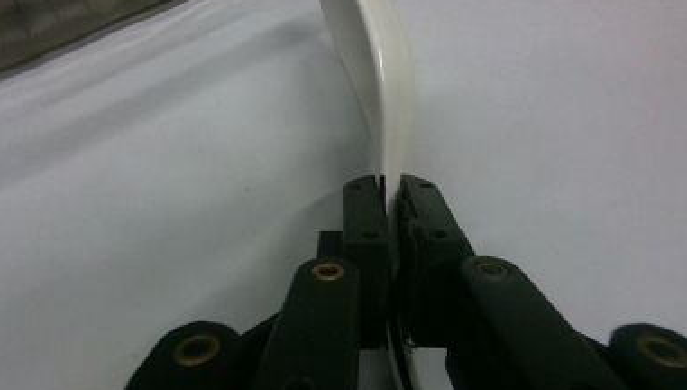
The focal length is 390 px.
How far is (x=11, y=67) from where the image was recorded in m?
0.123

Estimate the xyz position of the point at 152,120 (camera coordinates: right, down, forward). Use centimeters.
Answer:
(-5.9, -2.3, 12.2)

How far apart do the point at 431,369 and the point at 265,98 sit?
3.60 inches

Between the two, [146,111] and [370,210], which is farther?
[146,111]

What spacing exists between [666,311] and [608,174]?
0.136 ft

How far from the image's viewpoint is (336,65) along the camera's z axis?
13.1cm

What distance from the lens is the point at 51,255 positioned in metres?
0.107

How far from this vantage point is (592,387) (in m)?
0.047

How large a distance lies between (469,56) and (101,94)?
0.121m

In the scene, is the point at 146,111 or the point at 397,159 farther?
the point at 146,111

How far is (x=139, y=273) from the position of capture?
10.6cm

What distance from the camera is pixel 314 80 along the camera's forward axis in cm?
12.9

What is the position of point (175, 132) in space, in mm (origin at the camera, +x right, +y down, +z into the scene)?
(-51, -19, 121)

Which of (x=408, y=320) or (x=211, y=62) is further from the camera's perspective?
(x=211, y=62)

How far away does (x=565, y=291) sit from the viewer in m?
0.107

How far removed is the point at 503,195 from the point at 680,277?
54 mm

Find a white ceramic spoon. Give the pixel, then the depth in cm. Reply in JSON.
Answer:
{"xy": [377, 65], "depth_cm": 10.1}

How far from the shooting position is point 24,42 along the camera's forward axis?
0.392 feet
